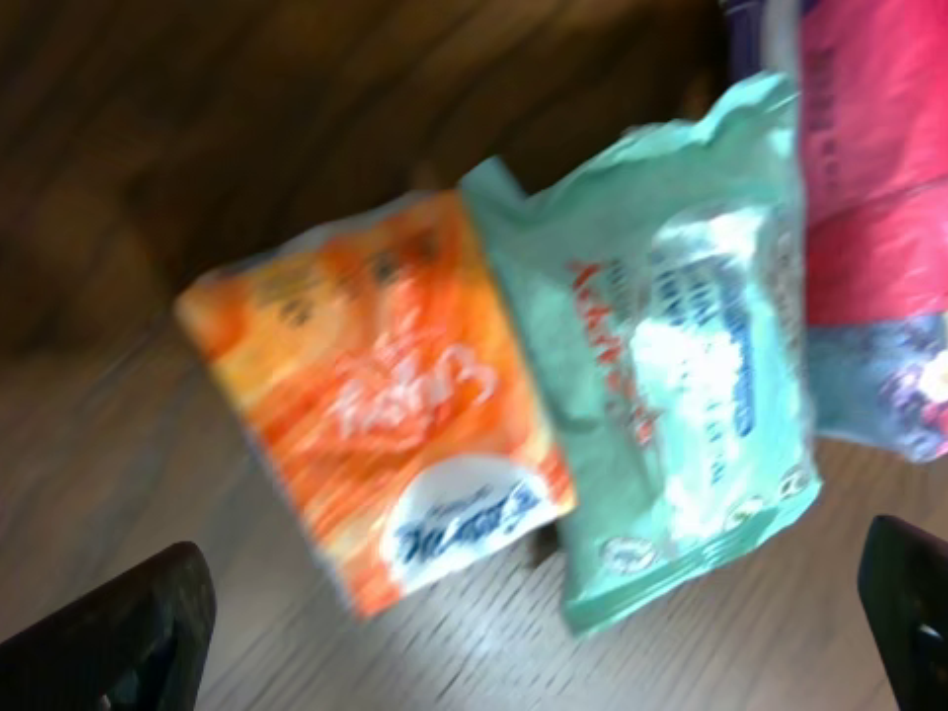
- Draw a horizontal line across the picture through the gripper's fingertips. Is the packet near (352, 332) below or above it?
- above
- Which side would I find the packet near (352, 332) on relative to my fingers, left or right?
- left
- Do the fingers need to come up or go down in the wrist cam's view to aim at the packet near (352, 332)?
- up
